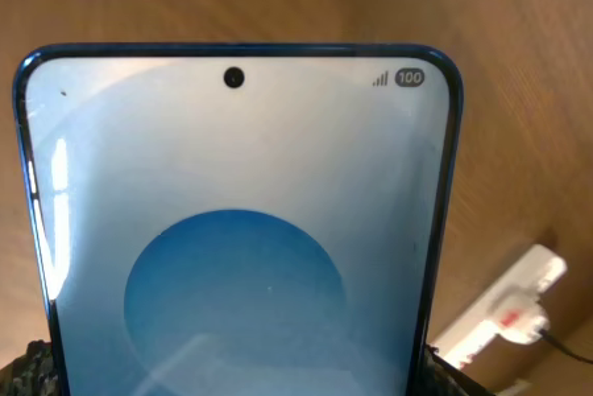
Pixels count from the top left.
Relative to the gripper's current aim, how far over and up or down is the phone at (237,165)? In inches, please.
left by 0.0 inches and up by 1.9 inches
